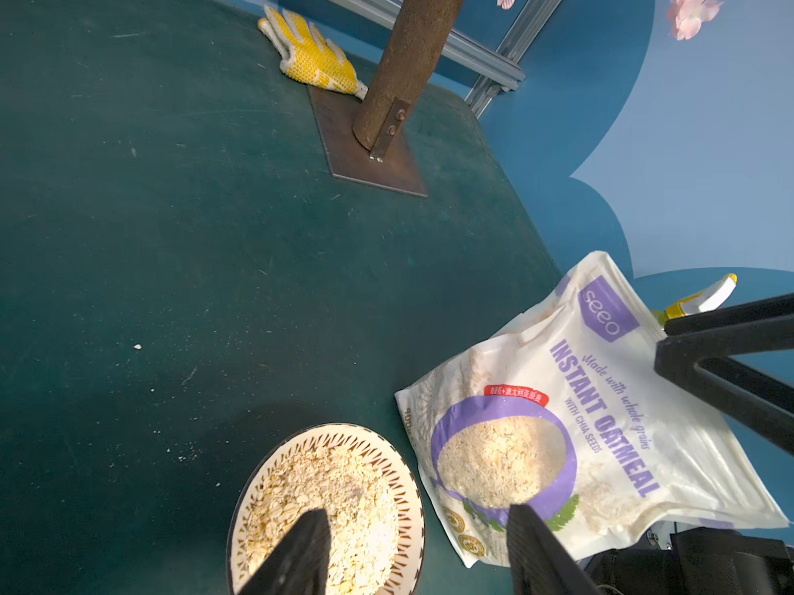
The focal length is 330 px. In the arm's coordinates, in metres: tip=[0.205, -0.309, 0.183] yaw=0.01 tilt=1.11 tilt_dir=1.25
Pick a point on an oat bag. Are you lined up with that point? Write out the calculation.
Oat bag: pixel (546, 420)
Going straight down, the gripper lands at: (293, 526)
Error right in the image ≈ 0.121 m
Error up in the image ≈ 0.052 m
Image right, in the arm's axes = (cos(yaw), sin(yaw)) = (cos(0.01), sin(0.01)) = (1.000, 0.010)
Image up, in the arm's axes = (-sin(yaw), cos(yaw)) = (-0.010, 1.000)
Move = error right × image right + error up × image up = 0.121 × (1.000, 0.010) + 0.052 × (-0.010, 1.000) = (0.120, 0.053) m
Target = tip + move = (0.205, -0.309) + (0.120, 0.053) = (0.325, -0.256) m
Length of the move = √(0.120² + 0.053²) = 0.131 m
Lined up (within 0.02 m)? 0.131 ≥ 0.02, so no
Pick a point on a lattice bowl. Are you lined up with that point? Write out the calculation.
Lattice bowl: pixel (334, 435)
Going straight down, the gripper lands at: (293, 526)
Error right in the image ≈ 0.015 m
Error up in the image ≈ 0.048 m
Image right, in the arm's axes = (cos(yaw), sin(yaw)) = (cos(0.01), sin(0.01)) = (1.000, 0.010)
Image up, in the arm's axes = (-sin(yaw), cos(yaw)) = (-0.010, 1.000)
Move = error right × image right + error up × image up = 0.015 × (1.000, 0.010) + 0.048 × (-0.010, 1.000) = (0.015, 0.048) m
Target = tip + move = (0.205, -0.309) + (0.015, 0.048) = (0.220, -0.261) m
Length of the move = √(0.015² + 0.048²) = 0.050 m
Lined up (within 0.02 m)? 0.050 ≥ 0.02, so no
